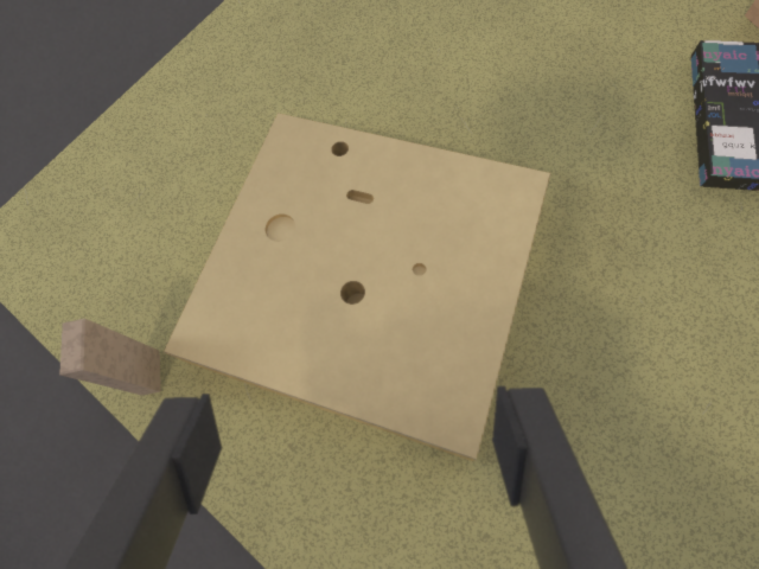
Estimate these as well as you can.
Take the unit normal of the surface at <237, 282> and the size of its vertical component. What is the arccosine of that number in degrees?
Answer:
0
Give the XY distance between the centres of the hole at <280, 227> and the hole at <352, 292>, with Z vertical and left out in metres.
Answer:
0.052
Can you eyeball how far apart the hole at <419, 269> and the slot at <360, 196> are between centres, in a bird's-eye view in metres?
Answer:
0.050
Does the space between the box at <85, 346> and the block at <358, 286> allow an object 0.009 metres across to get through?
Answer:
Yep
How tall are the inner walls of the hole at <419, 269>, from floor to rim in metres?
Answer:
0.004
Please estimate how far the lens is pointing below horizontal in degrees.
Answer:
69
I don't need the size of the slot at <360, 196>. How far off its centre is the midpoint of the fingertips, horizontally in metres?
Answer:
0.116
